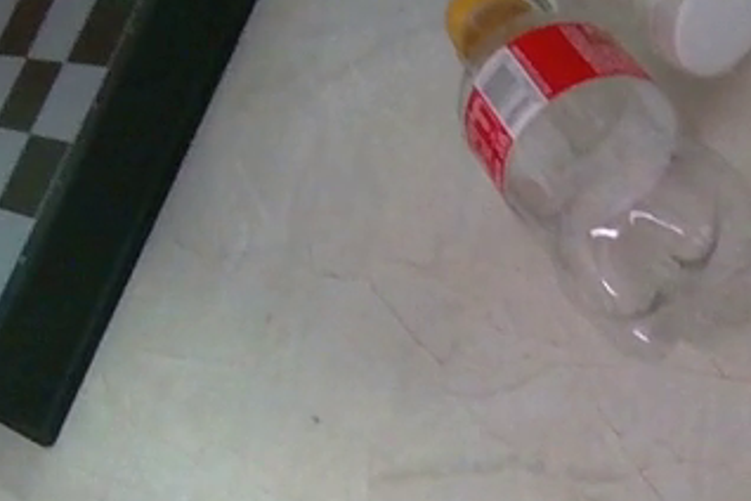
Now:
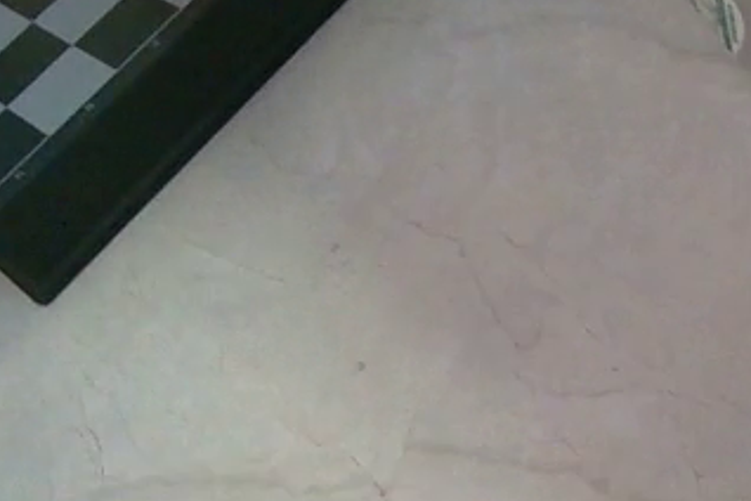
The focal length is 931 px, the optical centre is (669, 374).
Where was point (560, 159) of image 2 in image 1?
[436, 171]
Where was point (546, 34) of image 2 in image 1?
[396, 53]
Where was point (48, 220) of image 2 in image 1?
[24, 373]
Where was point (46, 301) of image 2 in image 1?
[50, 442]
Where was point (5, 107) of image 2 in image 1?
out of view
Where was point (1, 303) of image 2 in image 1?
[15, 456]
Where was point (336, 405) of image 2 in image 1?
[304, 462]
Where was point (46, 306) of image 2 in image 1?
[51, 446]
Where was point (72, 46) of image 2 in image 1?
out of view
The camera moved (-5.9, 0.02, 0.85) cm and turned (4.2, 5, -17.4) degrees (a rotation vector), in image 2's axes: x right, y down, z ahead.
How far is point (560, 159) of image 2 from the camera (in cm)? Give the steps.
Same point in image 1: (436, 171)
Lens distortion: small
With the camera's turn undone = (436, 171) rotated by (-4.2, -5, 17.4) degrees = (416, 164)
Parallax in x = 416 - 560 = -144 px
Pixels from centre = 416 - 669 = -253 px
Depth = (focal length * move right - pixels from centre * move ahead) / parallax = (931 * (-5.9) - (-253) * 0.85) / (-144) = (-5492.9 - (-215.05)) / (-144) = -5277.85 / (-144) = 36.7 cm
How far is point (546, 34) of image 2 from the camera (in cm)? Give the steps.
Same point in image 1: (396, 53)
Lens distortion: small
With the camera's turn undone = (396, 53) rotated by (-4.2, -5, 17.4) degrees = (414, 41)
Parallax in x = 414 - 546 = -132 px
Pixels from centre = 414 - 669 = -255 px
Depth = (focal length * move right - pixels from centre * move ahead) / parallax = (931 * (-5.9) - (-255) * 0.85) / (-132) = (-5492.9 - (-216.75)) / (-132) = -5276.15 / (-132) = 40.0 cm
